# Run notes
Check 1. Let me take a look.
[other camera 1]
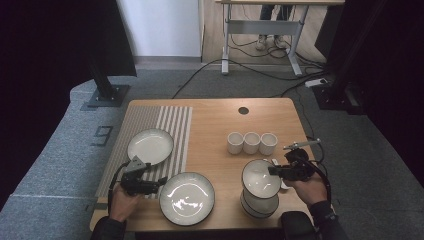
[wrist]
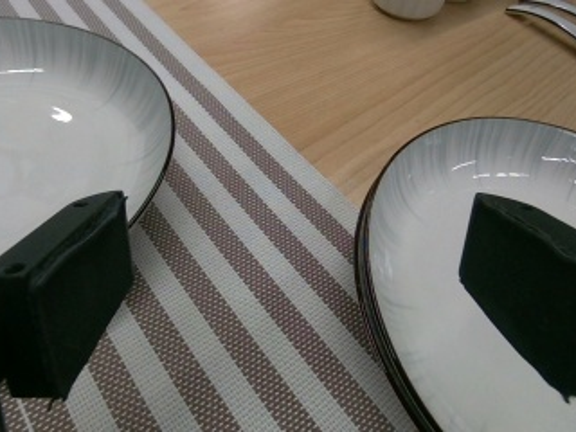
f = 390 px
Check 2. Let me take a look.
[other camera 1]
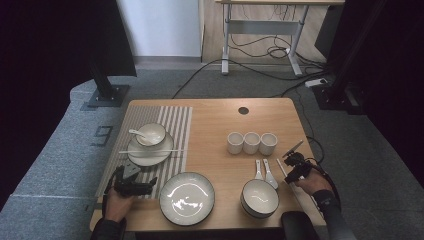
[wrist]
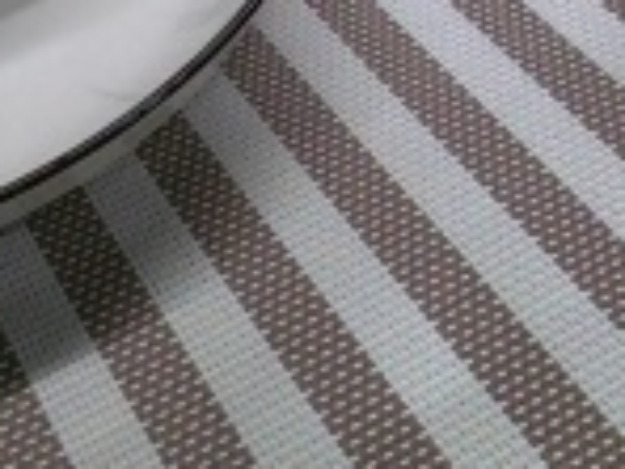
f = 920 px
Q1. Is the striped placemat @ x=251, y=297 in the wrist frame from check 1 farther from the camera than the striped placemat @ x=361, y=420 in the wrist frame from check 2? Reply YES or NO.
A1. YES.

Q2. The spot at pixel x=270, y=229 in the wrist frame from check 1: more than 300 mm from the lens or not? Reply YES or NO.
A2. NO.

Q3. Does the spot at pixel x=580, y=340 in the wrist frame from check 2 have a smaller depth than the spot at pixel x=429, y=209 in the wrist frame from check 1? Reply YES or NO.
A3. YES.

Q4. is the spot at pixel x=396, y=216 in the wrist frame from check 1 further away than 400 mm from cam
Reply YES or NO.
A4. NO.

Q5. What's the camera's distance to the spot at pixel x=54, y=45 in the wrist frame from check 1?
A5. 205 mm.

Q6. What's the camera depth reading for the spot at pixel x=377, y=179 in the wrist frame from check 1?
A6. 159 mm.

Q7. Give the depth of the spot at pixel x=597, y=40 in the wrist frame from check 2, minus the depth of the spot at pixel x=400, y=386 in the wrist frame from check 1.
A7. 58 mm.

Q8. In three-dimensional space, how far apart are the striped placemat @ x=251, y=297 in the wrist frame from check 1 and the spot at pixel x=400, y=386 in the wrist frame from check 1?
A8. 71 mm.

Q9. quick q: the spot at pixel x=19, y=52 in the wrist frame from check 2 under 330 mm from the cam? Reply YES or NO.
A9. YES.

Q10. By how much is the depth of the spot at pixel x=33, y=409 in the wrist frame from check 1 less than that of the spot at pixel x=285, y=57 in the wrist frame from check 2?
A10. 40 mm.

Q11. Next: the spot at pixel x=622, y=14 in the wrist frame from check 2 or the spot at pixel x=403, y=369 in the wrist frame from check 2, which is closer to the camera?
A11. The spot at pixel x=403, y=369 in the wrist frame from check 2.

